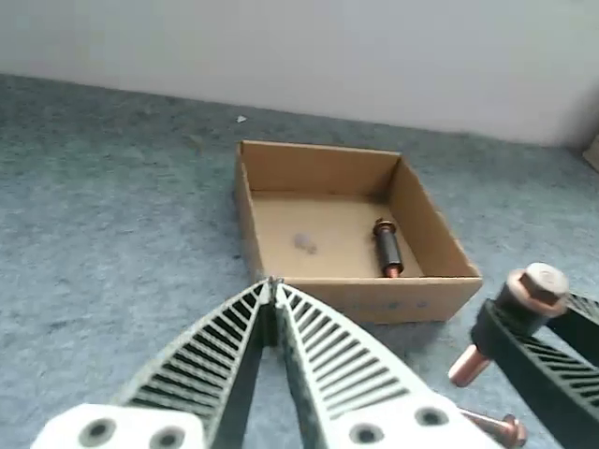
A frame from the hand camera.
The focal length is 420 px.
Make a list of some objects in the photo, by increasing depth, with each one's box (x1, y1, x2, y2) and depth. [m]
1. black copper cylinder: [373, 218, 403, 278], 0.343 m
2. cardboard box: [236, 141, 482, 324], 0.375 m
3. cardboard box: [583, 136, 599, 172], 0.595 m

